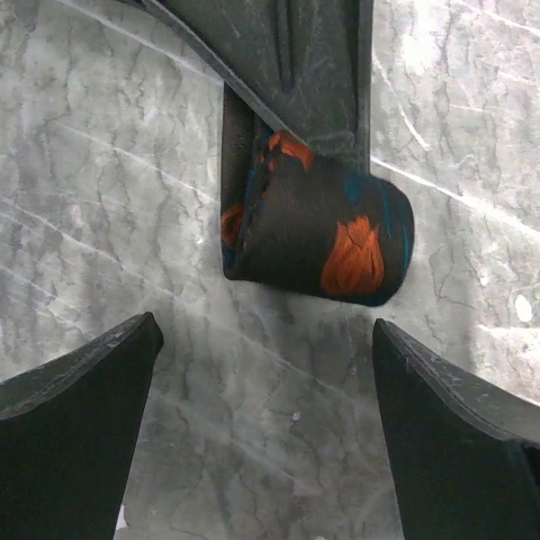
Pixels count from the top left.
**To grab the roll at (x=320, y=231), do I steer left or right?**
right

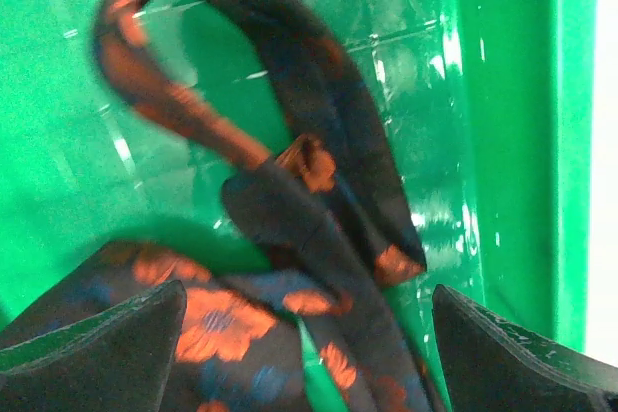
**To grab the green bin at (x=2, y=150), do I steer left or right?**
left

